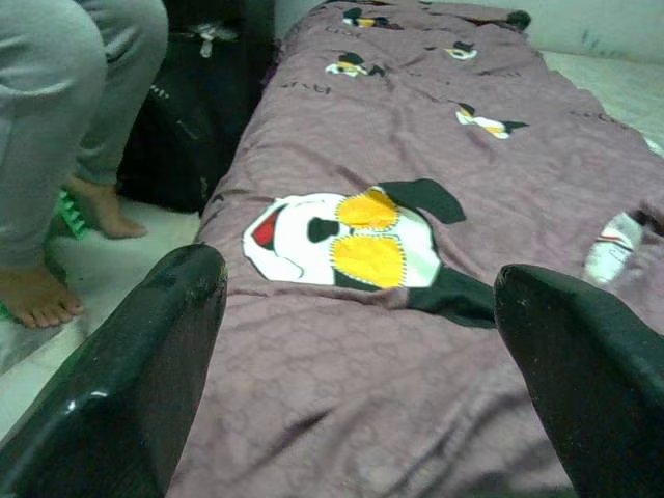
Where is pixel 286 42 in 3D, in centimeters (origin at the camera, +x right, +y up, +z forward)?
(-12.9, 57.8, 118.9)

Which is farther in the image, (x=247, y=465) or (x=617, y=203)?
(x=617, y=203)

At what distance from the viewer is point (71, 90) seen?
0.559 metres

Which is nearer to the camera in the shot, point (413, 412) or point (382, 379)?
point (413, 412)

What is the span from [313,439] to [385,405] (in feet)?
0.139

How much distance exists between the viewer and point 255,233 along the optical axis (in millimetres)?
400

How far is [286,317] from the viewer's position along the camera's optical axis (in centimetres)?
29.1

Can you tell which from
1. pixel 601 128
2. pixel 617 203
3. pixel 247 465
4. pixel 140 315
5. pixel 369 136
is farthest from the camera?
pixel 601 128

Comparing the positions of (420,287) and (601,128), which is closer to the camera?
(420,287)

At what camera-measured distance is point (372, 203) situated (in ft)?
1.481

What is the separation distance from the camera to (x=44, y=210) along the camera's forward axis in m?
0.674

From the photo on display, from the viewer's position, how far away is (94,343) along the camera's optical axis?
61 mm

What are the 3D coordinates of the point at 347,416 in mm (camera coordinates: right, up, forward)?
(8, -90, 226)

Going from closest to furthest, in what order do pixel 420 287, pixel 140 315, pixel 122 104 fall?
pixel 140 315
pixel 420 287
pixel 122 104

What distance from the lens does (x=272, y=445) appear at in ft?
0.720

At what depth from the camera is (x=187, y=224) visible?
111.1 centimetres

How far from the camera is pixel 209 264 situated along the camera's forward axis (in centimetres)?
9.0

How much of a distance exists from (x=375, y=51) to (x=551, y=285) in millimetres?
1007

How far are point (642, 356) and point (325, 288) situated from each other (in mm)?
269

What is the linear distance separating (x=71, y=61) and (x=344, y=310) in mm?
510

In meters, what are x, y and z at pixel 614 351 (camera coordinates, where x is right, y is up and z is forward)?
(0.041, -0.015, 0.062)

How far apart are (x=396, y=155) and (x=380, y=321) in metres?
0.319

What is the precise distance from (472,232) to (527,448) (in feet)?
0.788
